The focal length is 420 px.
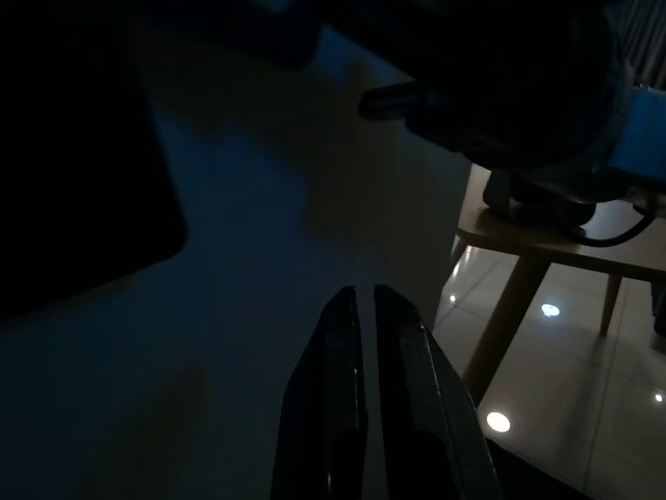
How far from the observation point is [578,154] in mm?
158

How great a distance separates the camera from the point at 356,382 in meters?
0.077

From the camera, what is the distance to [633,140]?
170 mm

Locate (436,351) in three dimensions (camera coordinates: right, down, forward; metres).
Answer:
(0.019, 0.019, 0.080)

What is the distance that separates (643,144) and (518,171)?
0.048 metres

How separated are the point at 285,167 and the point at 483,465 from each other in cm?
13.1

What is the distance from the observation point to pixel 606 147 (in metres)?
0.164

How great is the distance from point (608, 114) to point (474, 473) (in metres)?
0.149

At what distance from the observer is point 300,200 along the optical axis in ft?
0.604

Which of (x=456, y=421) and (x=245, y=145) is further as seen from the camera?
(x=245, y=145)

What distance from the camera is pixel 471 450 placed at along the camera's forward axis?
0.065m

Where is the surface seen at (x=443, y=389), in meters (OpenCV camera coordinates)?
(0.019, 0.024, 0.073)

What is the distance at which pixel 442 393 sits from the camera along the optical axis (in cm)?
7.2

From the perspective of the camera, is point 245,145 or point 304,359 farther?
point 245,145

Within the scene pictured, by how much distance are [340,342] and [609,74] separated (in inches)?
5.39

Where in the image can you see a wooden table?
[541,234]

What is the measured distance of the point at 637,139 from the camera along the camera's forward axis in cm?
16.9
